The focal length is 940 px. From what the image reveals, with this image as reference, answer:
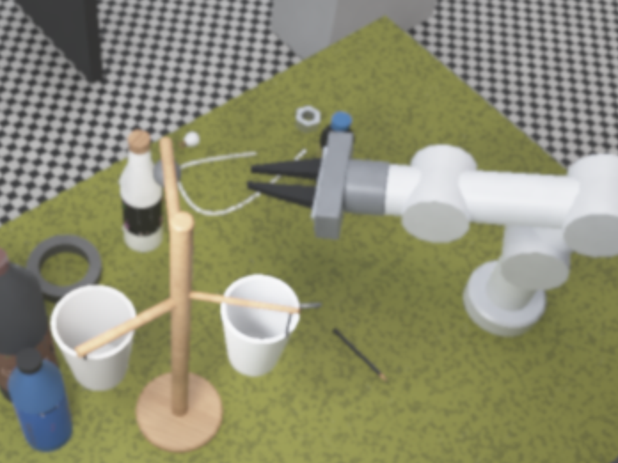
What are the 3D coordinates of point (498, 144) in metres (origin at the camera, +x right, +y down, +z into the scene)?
(0.321, -0.147, 1.656)

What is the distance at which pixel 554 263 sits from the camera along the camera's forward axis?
4.210 feet

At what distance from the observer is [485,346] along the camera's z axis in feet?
4.661

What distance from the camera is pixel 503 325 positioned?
1.409 m

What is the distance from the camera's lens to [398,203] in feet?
4.221

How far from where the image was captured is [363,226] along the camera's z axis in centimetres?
152.2

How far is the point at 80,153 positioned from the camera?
107.31 inches

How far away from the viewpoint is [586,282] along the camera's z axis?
4.956ft

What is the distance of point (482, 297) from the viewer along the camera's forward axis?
56.25 inches

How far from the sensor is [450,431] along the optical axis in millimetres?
1333

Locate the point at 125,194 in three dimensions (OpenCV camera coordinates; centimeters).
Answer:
(-26.3, -5.3, 133.8)

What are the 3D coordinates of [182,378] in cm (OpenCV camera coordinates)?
(-16.1, 18.8, 118.1)
